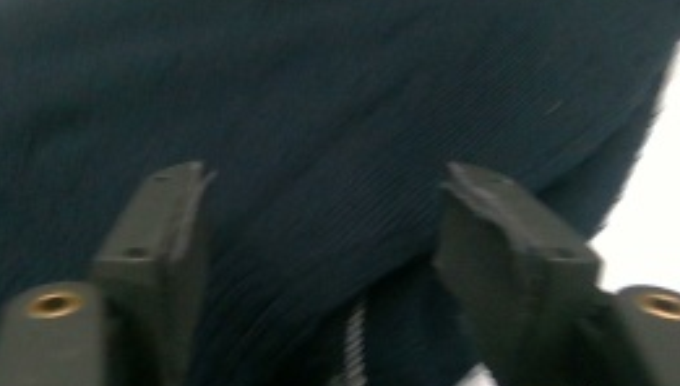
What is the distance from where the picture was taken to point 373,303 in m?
0.123

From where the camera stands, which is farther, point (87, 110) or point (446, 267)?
point (87, 110)

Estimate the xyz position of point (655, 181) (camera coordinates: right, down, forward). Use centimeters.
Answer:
(9.6, -0.4, 18.6)

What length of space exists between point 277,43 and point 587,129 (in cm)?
9.9

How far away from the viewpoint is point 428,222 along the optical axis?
5.46 inches

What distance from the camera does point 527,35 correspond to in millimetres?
192

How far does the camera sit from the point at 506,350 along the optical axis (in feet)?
0.266

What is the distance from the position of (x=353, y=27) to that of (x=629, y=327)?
0.145 meters

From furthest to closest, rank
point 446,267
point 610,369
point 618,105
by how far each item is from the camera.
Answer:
point 618,105, point 446,267, point 610,369

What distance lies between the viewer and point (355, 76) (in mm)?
177

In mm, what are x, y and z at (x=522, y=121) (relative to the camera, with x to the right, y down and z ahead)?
(53, -21, 173)

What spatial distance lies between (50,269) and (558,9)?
0.180 metres

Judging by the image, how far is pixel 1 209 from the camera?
0.459ft

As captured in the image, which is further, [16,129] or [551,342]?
[16,129]

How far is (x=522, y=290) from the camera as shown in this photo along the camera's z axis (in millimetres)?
77

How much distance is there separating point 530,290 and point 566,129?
0.366ft

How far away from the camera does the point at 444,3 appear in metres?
0.199

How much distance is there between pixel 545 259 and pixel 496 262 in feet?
0.034

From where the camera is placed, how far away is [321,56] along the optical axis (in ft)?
0.600

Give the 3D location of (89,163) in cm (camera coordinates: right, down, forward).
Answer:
(-7.2, -0.9, 15.5)

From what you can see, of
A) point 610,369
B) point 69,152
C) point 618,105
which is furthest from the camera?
point 618,105

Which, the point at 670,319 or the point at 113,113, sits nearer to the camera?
the point at 670,319
